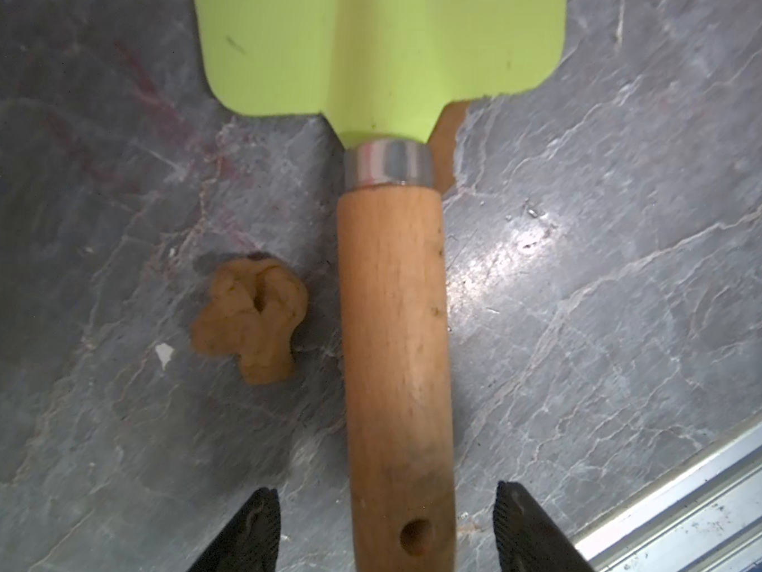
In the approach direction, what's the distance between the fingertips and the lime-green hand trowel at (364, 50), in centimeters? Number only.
3.0
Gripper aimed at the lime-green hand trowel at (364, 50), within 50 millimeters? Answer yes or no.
no
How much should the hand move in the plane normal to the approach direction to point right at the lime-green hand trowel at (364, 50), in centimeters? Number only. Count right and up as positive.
(-0.5, 9.6)
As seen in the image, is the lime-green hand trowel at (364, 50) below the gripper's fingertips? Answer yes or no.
no
